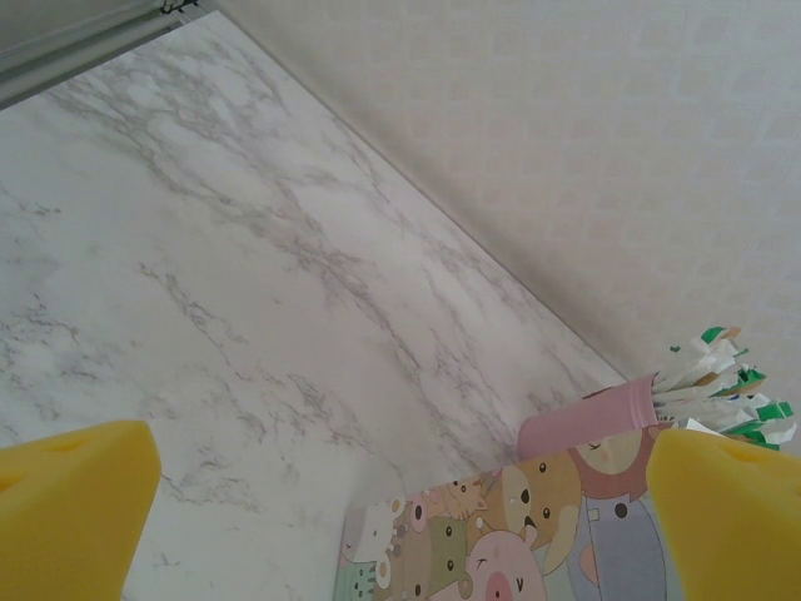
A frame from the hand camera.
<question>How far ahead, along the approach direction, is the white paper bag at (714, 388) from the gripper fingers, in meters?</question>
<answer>0.249 m.</answer>
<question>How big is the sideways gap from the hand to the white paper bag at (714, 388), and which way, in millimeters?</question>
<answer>255 mm right.</answer>
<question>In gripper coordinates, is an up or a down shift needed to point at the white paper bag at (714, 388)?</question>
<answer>Down.</answer>
